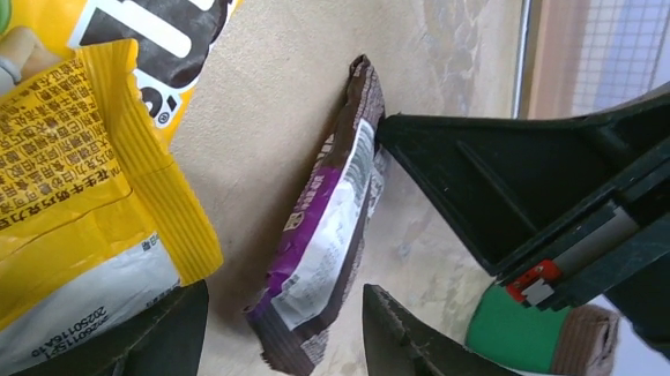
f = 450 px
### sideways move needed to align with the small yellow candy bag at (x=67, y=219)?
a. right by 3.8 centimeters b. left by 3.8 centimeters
b. left by 3.8 centimeters

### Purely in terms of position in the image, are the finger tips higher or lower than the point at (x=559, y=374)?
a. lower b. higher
b. higher

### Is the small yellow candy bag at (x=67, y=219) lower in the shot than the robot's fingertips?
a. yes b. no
b. no

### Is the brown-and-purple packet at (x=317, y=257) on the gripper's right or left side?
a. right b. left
a. right

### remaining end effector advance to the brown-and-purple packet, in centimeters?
0.6 centimeters

